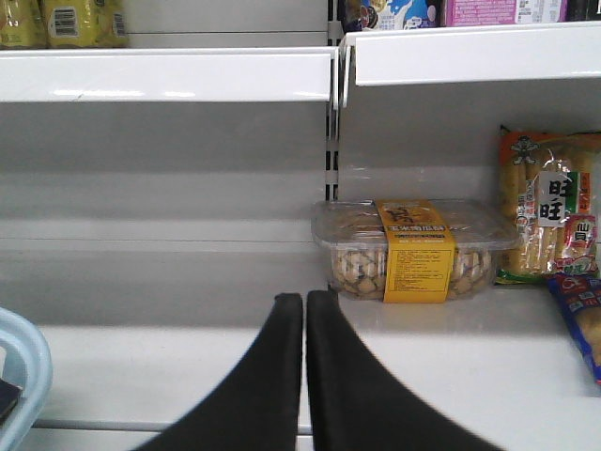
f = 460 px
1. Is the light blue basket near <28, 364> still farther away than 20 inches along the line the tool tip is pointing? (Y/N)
N
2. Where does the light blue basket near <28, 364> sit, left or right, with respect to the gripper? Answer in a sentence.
For alignment with the light blue basket near <28, 364>, the direction of travel is left.
